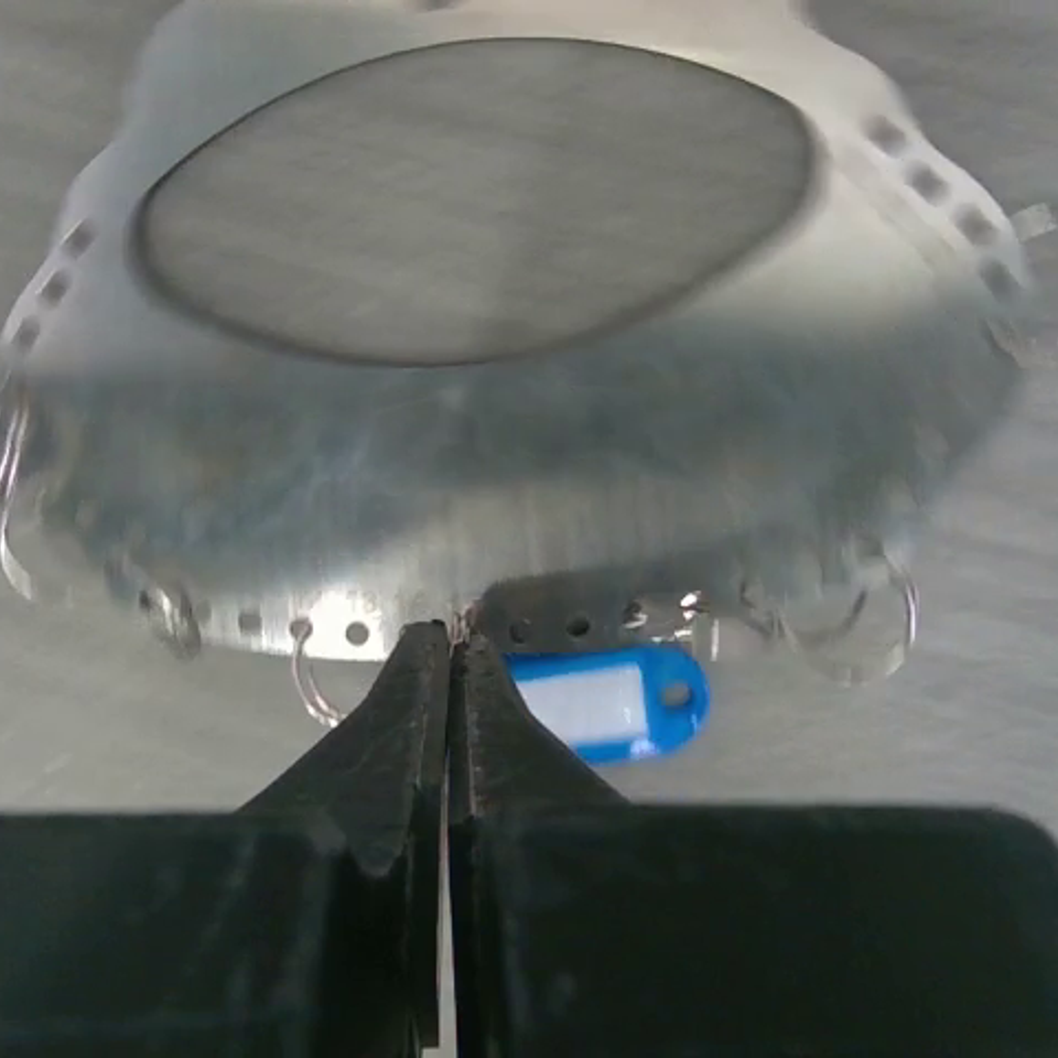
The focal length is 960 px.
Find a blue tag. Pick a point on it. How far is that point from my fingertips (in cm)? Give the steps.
Where the fingertips would meet: pixel (449, 656), depth ≈ 14.9 cm
Blue tag: pixel (620, 699), depth ≈ 16.4 cm
Forward = object depth - fingertip depth = 16.4 - 14.9 = 1.5 cm
Right of the fingertips ≈ 2.9 cm
Down from the fingertips ≈ 0.9 cm
Straight-line distance = sqrt(forward^2 + right^2 + down^2) = sqrt(1.5^2 + 2.9^2 + 0.9^2) = 3.4 cm
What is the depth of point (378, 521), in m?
0.172
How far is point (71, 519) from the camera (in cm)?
18.0
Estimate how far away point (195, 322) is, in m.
0.169
